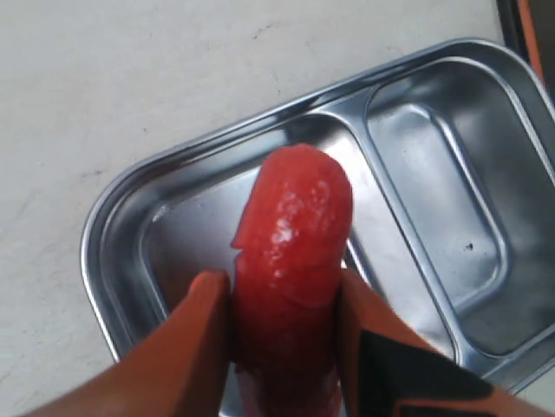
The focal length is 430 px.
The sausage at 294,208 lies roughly 3.9 cm from the fingertips.
